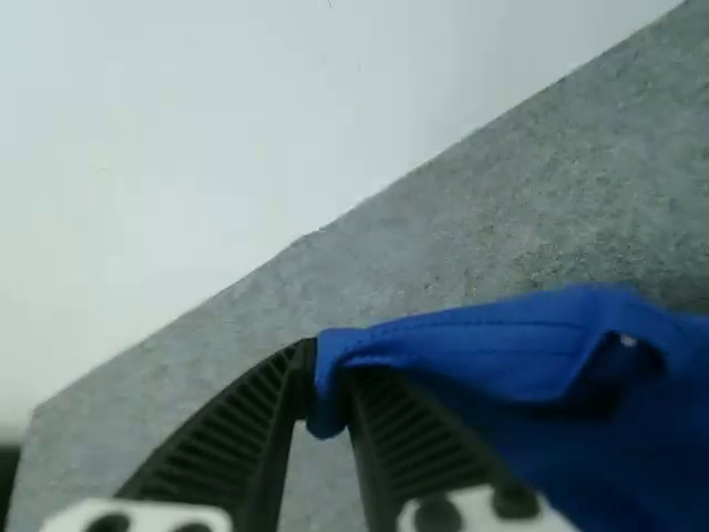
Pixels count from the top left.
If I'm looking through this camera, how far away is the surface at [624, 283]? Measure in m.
0.318 meters

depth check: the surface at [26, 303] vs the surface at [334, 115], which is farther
the surface at [26, 303]

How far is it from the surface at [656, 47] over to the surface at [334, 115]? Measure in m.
0.273 meters

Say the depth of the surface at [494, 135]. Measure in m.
0.453 meters

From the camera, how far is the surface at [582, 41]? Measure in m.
0.430 meters

